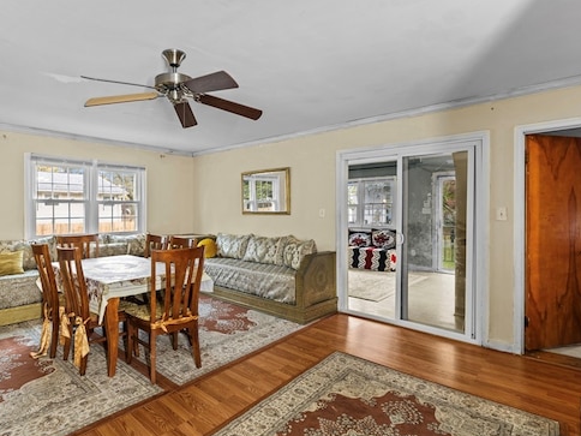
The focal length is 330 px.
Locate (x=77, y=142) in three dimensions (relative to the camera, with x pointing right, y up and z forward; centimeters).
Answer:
(-323, 114, 469)

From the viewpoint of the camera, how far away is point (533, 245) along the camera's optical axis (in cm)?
335

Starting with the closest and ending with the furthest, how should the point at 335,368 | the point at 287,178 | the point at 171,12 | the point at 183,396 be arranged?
the point at 171,12 < the point at 183,396 < the point at 335,368 < the point at 287,178

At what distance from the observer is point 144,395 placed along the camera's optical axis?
2327mm

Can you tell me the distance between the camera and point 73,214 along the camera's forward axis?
15.5ft

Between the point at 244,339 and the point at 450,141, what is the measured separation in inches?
118

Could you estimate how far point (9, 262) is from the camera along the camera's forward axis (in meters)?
3.68

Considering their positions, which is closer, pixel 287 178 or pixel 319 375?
pixel 319 375

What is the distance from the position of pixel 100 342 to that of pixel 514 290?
385 centimetres

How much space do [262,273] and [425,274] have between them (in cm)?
196

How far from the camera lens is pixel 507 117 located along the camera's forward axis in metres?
3.33

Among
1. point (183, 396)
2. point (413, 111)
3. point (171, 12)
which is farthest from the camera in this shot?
point (413, 111)

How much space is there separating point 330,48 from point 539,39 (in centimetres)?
134

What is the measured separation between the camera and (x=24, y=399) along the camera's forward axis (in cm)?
217

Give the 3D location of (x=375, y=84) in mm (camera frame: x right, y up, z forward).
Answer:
(750, 1209, 3044)

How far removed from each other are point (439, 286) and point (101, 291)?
3.40m

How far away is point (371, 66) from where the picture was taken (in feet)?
8.70

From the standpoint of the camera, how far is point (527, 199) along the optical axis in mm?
3302

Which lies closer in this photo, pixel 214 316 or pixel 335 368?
pixel 335 368

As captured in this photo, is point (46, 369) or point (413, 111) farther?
point (413, 111)

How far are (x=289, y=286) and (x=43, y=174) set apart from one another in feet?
12.5

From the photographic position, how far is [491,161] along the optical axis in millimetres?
3418

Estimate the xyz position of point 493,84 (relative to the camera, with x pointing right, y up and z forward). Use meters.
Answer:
(1.78, 1.19, 3.09)
